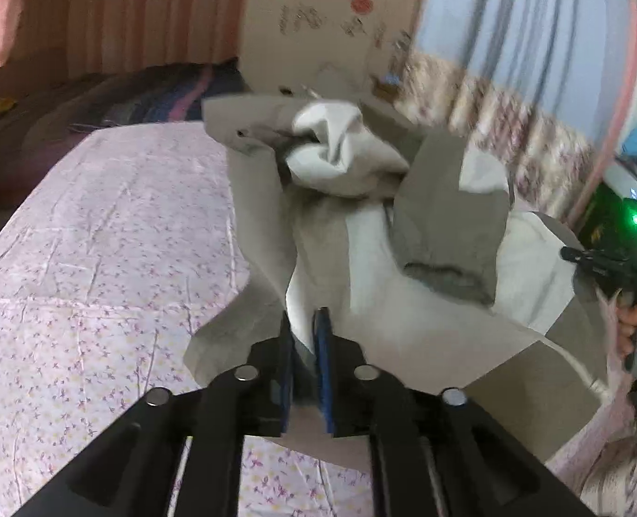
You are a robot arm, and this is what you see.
I want to know how far the point at (290, 22) is from the camera.
1: 4.01 meters
2: 0.88 meters
3: 1.88 meters
4: 8.55 meters
3: 1.88 meters
Find the distance between the point at (174, 247) and the camera.
1: 0.80 meters
2: 0.16 meters
3: 0.27 meters
4: 0.47 meters
3: 0.27 meters
Can you estimate how far the point at (174, 247) is from the point at (246, 5)?
1: 1.30 meters
2: 5.22 meters
3: 2.61 meters
3: 2.61 meters
